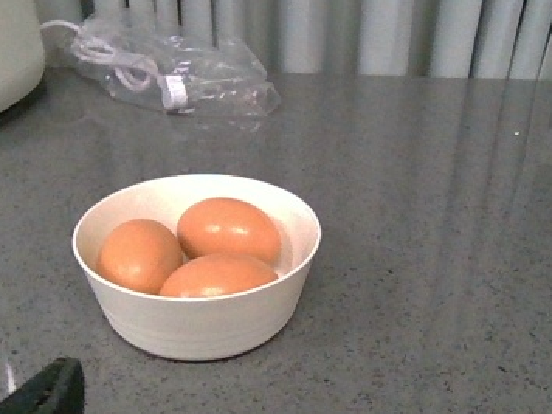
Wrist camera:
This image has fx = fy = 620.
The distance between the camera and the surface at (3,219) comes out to 39.3 cm.
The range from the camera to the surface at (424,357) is 28.6 cm.
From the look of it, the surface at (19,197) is 42.0 cm from the camera.
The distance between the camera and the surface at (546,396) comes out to 26.6 cm.
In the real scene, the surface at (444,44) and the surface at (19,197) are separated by 49.9 cm, point to point.
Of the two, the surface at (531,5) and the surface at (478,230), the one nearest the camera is the surface at (478,230).
